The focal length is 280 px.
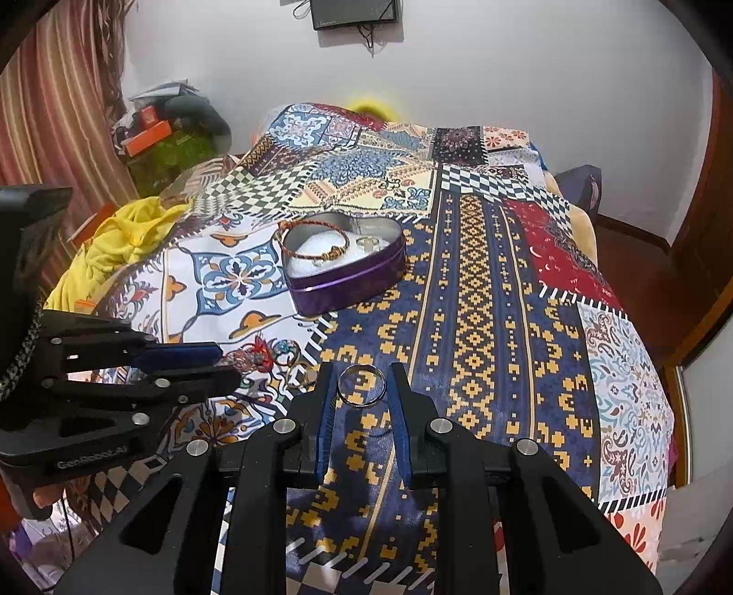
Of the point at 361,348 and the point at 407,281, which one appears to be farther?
the point at 407,281

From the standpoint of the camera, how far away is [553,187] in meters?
0.503

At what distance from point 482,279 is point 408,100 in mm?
1348

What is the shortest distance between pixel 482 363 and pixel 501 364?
0.012 meters

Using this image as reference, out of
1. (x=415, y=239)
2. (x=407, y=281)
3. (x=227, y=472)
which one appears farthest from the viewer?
(x=415, y=239)

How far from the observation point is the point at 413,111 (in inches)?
46.61

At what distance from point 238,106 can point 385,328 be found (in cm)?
179.3

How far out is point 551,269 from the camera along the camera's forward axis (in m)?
0.208

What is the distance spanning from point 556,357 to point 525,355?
24mm

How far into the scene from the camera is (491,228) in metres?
0.255

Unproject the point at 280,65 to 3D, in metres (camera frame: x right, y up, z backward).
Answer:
(-0.442, 1.242, -1.092)

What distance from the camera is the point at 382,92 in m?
1.145

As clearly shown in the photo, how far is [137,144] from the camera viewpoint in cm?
99.8

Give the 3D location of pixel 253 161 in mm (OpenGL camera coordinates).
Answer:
(-230, 281, -505)

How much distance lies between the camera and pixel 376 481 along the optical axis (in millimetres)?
119

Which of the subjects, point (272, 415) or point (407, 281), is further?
point (407, 281)

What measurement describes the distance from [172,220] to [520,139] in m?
0.869

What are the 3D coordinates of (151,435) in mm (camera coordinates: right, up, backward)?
(-83, -53, -77)

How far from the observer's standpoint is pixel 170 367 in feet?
0.441

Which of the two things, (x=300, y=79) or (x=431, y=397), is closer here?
(x=431, y=397)

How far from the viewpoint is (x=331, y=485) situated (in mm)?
118

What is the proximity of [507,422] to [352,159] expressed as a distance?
380mm

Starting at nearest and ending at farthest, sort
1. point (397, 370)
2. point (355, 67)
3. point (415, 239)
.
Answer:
1. point (397, 370)
2. point (415, 239)
3. point (355, 67)
